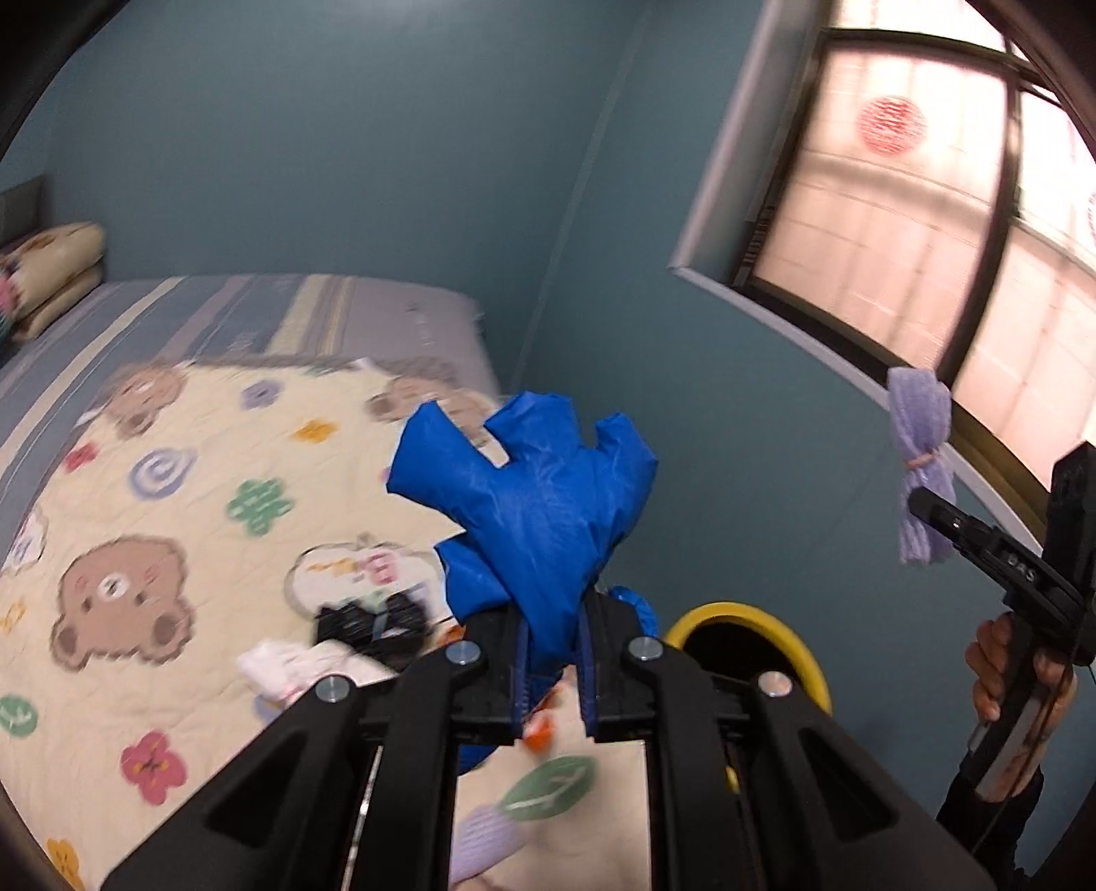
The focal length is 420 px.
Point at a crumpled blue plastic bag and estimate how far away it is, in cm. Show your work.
Location: (541, 493)
Edges: (457, 617), (556, 395)
Apparent size = sqrt((556 - 457)^2 + (617 - 395)^2) = 243 px
True size: about 6.3 cm
Distance = focal length * true size / apparent size = 420 * 6.3 / 243 = 10.9 cm
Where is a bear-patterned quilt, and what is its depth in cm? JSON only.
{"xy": [206, 520], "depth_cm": 40.0}
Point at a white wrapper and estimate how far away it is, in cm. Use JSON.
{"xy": [280, 668], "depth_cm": 29.3}
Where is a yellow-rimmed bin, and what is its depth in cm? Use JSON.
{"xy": [746, 610], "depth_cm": 51.8}
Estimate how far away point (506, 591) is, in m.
0.096
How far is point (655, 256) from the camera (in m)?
1.000
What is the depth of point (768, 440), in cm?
67.5
